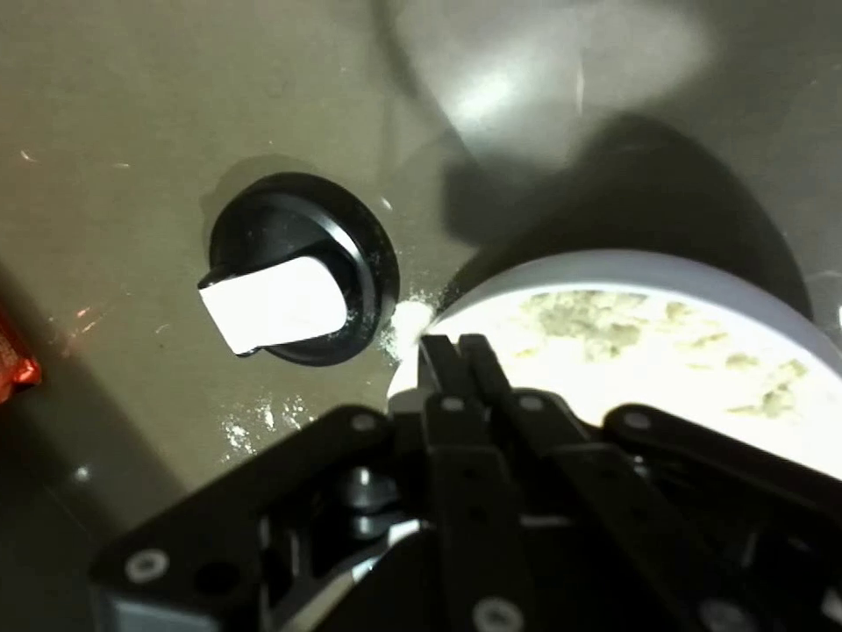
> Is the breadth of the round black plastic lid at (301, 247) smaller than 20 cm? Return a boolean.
True
